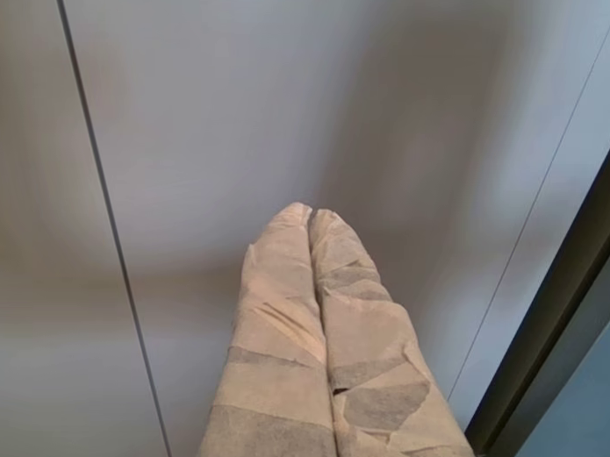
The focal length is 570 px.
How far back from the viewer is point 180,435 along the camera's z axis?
77.2cm

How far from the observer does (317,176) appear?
0.524 m

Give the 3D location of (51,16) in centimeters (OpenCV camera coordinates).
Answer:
(-16.6, -13.8, 36.6)

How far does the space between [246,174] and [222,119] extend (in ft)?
0.198

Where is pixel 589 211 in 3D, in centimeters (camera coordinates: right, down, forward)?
(32.5, -1.8, 69.5)

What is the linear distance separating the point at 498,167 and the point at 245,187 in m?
0.253

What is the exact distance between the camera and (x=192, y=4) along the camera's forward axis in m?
0.390

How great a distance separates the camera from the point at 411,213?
593 millimetres

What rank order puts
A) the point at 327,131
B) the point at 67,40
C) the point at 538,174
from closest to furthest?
the point at 67,40 → the point at 327,131 → the point at 538,174

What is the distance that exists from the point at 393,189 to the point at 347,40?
0.553 ft

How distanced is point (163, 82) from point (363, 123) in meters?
0.173

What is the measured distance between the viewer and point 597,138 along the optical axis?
23.53 inches

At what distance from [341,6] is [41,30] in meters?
0.207

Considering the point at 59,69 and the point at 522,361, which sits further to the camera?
the point at 522,361

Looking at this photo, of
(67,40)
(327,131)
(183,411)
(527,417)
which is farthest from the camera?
(527,417)

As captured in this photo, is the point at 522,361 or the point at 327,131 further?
the point at 522,361

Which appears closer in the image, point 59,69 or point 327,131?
point 59,69

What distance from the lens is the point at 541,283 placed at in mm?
797

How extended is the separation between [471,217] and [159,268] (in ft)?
1.079

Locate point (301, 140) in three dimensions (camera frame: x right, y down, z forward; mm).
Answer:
(-6, -74, 493)

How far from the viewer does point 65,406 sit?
25.74 inches

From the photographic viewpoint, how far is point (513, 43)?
0.489m

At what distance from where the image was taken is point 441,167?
1.838 ft
